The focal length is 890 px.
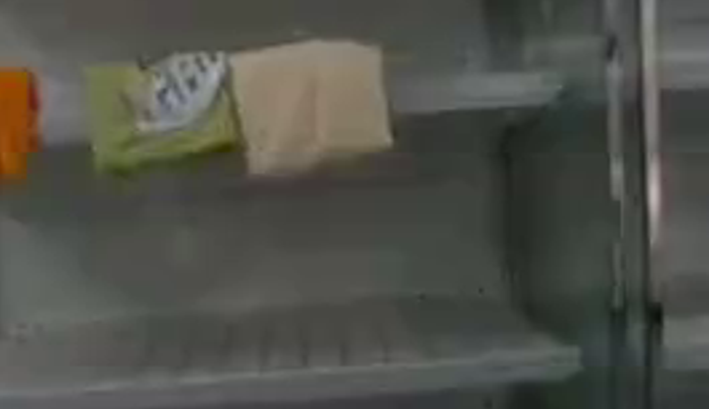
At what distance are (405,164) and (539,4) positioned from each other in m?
0.359

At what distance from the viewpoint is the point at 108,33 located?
1.521 meters

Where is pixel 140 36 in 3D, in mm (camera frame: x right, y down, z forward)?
(-369, -286, 1525)

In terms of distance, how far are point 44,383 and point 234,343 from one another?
0.951 feet

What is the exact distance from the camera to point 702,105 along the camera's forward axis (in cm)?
155.1

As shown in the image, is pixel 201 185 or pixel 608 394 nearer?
pixel 608 394

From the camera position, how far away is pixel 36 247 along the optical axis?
150.0cm

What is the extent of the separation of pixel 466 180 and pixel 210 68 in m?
0.562

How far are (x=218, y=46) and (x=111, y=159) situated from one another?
1.559 feet

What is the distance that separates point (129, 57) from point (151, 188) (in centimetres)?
22.9

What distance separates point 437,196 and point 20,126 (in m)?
0.712

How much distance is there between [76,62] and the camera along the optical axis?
4.988 feet

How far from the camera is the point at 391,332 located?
1.326m

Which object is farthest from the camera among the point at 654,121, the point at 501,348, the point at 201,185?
the point at 201,185

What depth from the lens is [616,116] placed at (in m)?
1.055

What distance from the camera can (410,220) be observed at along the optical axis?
1.539 m

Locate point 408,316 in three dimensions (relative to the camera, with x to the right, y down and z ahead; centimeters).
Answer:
(8.2, 18.0, 141.4)

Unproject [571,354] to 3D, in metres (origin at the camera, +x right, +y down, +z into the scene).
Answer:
(0.286, 0.201, 1.193)

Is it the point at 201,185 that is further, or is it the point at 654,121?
the point at 201,185

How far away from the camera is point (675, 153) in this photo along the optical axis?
155.1cm

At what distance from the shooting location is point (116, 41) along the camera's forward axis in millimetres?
1523

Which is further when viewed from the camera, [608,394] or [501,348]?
[501,348]

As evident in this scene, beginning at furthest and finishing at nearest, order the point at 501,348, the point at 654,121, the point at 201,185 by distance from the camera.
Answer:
the point at 201,185
the point at 501,348
the point at 654,121
